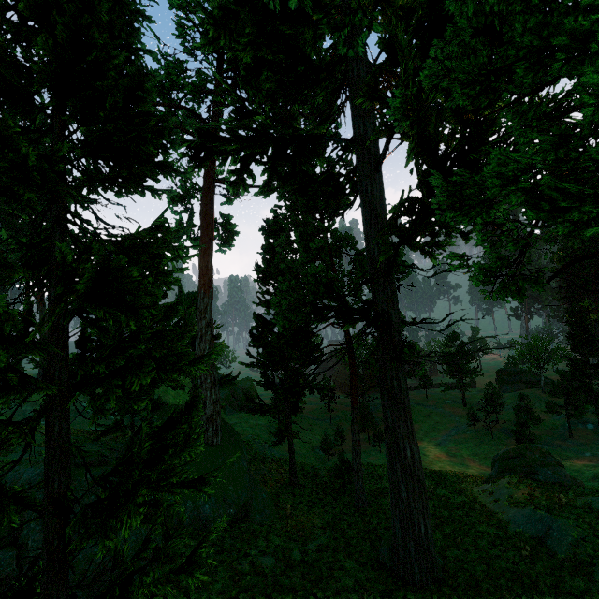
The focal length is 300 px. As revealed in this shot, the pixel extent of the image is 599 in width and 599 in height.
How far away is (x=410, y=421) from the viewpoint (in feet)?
49.0

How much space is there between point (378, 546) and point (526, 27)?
2207 centimetres

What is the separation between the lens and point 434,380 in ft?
245

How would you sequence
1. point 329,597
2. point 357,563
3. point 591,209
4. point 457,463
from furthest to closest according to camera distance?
point 457,463, point 357,563, point 329,597, point 591,209

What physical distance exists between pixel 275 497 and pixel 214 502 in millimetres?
7024

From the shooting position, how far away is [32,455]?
1847 cm

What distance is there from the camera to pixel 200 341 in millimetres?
23109

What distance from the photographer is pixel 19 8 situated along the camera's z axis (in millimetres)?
4613

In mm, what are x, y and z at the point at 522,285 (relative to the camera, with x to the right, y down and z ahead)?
(4769, -290, 6398)

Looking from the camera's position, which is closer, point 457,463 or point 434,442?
point 457,463

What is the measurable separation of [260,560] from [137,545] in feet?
19.3

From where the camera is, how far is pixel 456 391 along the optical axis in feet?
211

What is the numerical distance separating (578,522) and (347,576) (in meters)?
12.2

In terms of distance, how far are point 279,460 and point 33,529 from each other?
2592 cm

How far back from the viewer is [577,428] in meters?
40.9

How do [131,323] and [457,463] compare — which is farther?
[457,463]

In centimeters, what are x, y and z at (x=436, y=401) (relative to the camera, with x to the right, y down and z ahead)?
(2701, 2019, 5900)

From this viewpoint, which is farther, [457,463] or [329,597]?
[457,463]

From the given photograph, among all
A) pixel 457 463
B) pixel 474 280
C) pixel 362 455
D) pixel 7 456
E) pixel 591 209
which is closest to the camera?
pixel 591 209

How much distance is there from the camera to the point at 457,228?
13.6 m

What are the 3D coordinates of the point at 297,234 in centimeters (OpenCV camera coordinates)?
(-17, -474, 2181)

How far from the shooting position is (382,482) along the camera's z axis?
1111 inches

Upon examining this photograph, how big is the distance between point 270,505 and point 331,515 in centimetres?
453
